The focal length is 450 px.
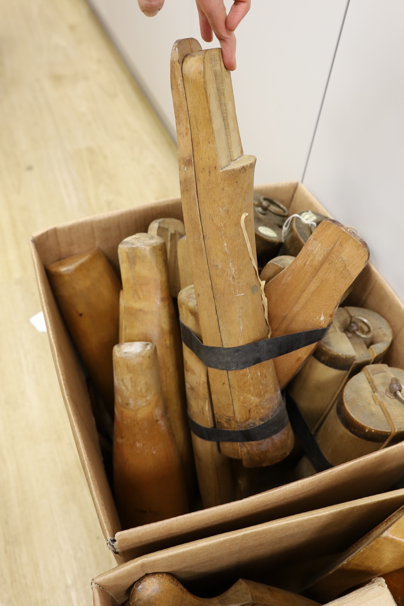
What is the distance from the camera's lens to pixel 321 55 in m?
0.72

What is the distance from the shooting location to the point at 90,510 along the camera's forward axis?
30.8 inches

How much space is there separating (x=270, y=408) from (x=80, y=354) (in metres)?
0.34

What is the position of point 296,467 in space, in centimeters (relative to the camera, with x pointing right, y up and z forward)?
(15, -27, 73)

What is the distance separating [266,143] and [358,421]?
0.64 m

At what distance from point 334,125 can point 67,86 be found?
52.0 inches

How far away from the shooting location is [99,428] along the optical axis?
0.76m

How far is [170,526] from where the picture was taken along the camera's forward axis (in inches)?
17.1

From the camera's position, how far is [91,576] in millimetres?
713

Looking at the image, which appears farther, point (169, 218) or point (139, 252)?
point (169, 218)

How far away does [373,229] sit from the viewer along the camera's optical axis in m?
0.70

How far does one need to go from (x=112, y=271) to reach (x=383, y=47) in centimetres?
51

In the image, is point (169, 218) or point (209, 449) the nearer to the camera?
point (209, 449)

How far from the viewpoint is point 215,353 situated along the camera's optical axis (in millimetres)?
538

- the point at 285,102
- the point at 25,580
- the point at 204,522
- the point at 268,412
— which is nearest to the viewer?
the point at 204,522

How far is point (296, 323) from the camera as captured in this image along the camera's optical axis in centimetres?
58

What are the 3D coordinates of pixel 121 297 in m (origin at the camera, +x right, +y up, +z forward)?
(-0.12, 0.01, 0.67)

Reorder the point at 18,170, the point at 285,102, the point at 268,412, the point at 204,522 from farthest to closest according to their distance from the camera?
the point at 18,170 > the point at 285,102 > the point at 268,412 > the point at 204,522

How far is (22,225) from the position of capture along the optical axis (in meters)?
1.24

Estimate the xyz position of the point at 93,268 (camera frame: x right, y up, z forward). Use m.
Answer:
(-0.17, 0.06, 0.71)

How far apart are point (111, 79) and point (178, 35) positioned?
0.63 m

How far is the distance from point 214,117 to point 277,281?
0.24 metres

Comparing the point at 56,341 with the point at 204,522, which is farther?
the point at 56,341
